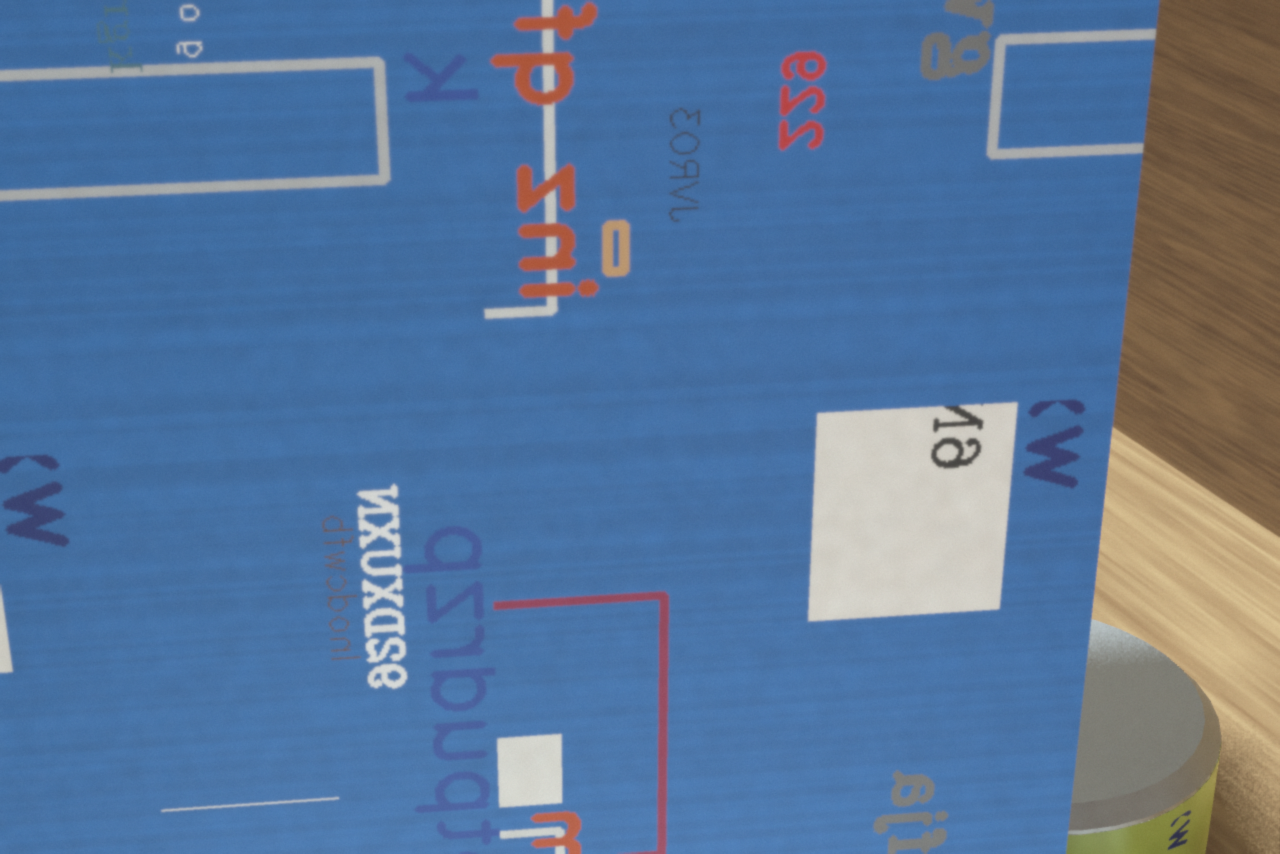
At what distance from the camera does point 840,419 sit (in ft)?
1.206

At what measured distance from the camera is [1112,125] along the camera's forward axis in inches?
13.79

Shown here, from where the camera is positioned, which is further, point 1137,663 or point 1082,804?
point 1137,663

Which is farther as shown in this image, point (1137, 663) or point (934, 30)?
point (1137, 663)

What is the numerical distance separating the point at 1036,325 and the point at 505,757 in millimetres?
113

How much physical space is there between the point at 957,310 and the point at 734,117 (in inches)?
1.91

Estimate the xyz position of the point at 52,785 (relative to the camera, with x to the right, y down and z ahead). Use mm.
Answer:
(-96, 58, 381)

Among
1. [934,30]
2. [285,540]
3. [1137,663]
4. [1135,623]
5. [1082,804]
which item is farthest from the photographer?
[1135,623]

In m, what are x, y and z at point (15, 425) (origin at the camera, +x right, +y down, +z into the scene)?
(-0.094, 0.000, 0.351)

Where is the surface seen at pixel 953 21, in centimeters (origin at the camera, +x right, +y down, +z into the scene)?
(4.5, -5.9, 34.0)

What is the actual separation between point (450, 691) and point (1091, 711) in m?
0.186

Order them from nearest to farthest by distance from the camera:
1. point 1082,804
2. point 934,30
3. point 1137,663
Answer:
1. point 934,30
2. point 1082,804
3. point 1137,663

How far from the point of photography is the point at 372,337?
351 millimetres

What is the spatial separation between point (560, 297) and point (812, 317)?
0.128ft

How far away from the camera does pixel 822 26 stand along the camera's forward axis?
33.7 centimetres

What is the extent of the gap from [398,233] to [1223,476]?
1.815 meters

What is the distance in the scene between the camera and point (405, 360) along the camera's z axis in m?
0.354

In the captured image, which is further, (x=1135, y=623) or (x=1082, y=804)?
(x=1135, y=623)

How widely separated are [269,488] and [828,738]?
0.344 feet

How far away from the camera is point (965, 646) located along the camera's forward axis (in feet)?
1.282

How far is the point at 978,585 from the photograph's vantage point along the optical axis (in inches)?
15.17

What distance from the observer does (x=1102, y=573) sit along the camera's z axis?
0.633 m

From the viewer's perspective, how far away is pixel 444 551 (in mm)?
370
